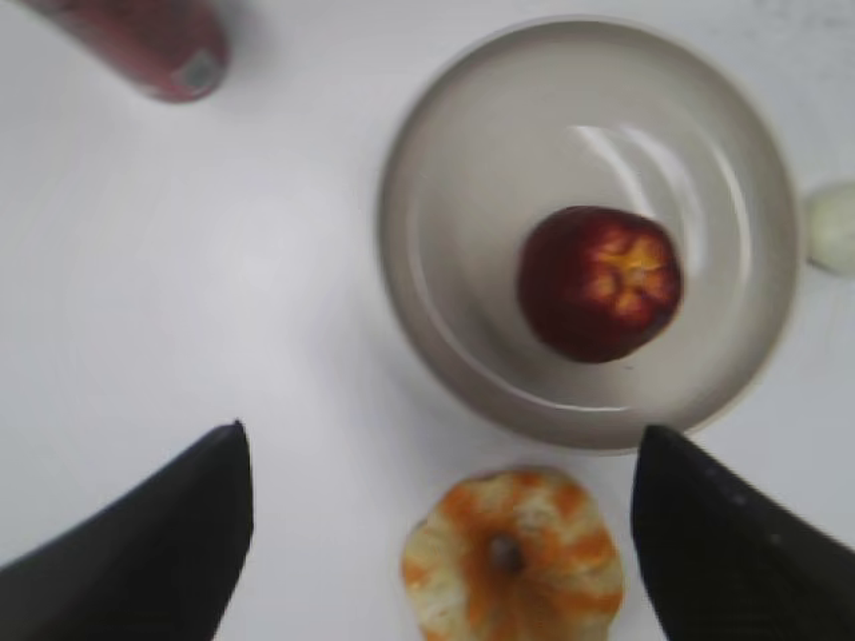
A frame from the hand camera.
Input: Does the plate fit in 29 centimeters of space side to side?
Output: Yes
Input: camera to the plate distance pls
Output: 35 centimeters
